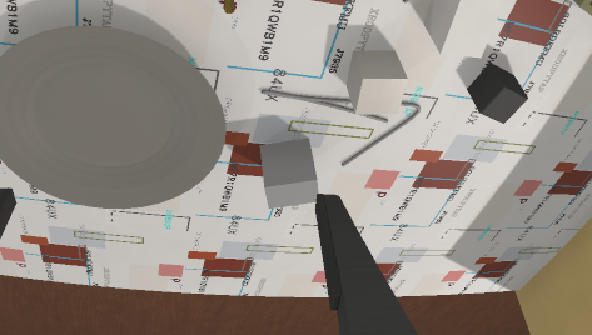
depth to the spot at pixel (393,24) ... 17.3 in.
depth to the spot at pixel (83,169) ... 20.3 in.
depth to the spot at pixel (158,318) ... 105.7 in.
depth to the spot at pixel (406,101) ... 20.1 in.
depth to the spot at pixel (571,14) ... 17.8 in.
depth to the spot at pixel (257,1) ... 16.0 in.
